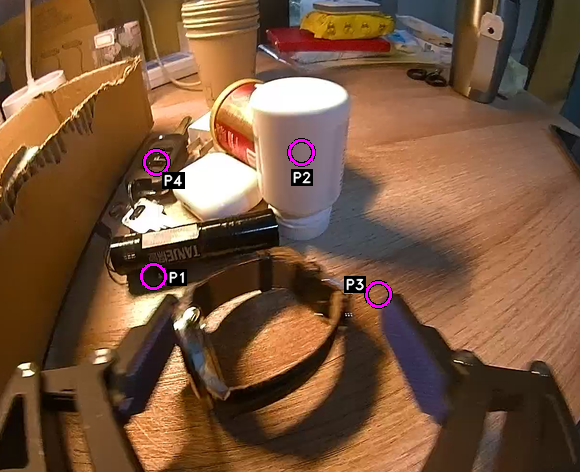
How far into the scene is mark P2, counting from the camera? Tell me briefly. 11.4 cm from the camera.
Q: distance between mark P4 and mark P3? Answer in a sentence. I'd say 16.3 cm.
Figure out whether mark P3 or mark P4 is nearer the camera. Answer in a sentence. Pretty sure it's mark P3.
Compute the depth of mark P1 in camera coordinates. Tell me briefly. Looks like 14.1 cm.
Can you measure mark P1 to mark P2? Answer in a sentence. I get 9.7 cm.
